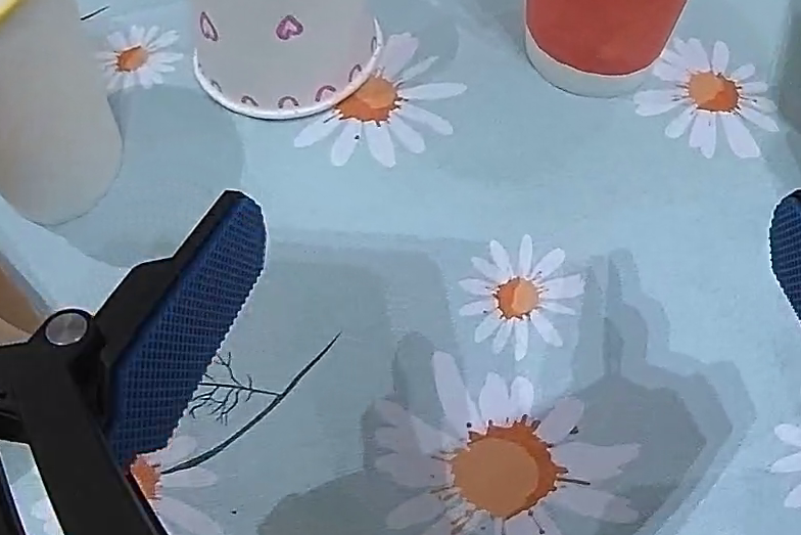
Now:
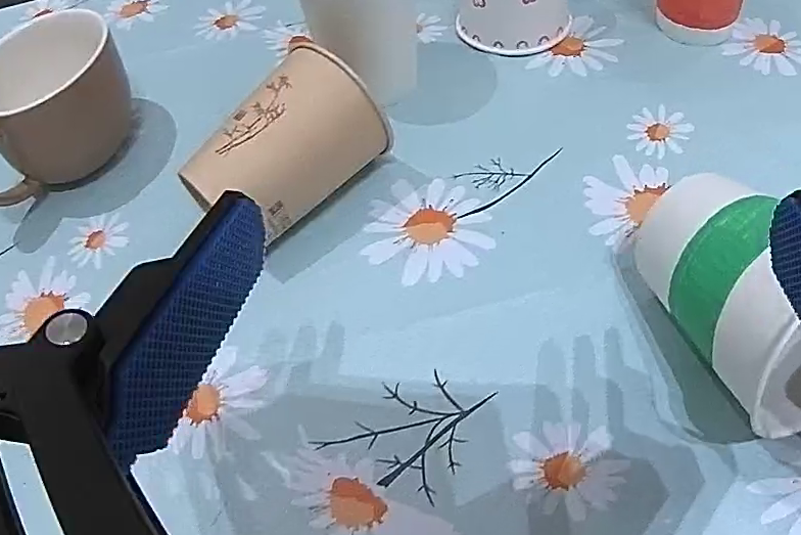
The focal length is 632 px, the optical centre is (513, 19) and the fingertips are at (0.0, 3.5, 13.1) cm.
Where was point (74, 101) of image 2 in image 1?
out of view
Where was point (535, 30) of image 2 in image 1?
[309, 77]
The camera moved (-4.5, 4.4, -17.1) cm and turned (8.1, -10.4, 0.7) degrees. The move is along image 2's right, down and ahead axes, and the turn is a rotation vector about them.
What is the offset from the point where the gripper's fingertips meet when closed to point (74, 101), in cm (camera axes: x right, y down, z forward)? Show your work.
Same point in image 1: out of view, so can't triangulate
Estimated depth ≈ 26.1 cm
Right of the camera ≈ -22.2 cm
Down from the camera ≈ 4.2 cm
Offset = (right, down, depth) − fingertips = (-22.2, 4.2, 26.1) − (0.0, 3.5, 13.1) = (-22.2, 0.7, 13.0) cm
If I closed now, would that point be between the fingertips? no
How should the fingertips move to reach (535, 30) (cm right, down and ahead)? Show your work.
Same point in image 1: (309, 77)
Lens distortion: small
Without the rotation = (309, 77) rotated by (-8.1, 10.4, -0.7) degrees = (428, 167)
Shift in y = 167 − 30 = 137 px
Pixels from centre = 167 − 19 = 148 px
Depth = (focal length × move down − pixels from centre × move ahead) / shift = (632 × 4.4 − 148 × (-17.1)) / 137 = (2780.8 − (-2530.8)) / 137 = 5311.6 / 137 = 38.8 cm
Right of the camera = (x − centre x) × depth / focal length = (535 − 513) × 38.8 / 632 = 1.4 cm
Down from the camera = (y − centre y) × depth / focal length = (30 − 19) × 38.8 / 632 = 0.7 cm
Offset = (right, down, depth) − fingertips = (1.4, 0.7, 38.8) − (0.0, 3.5, 13.1) = (1.4, -2.8, 25.7) cm
If I closed now, would that point be between the fingertips? no
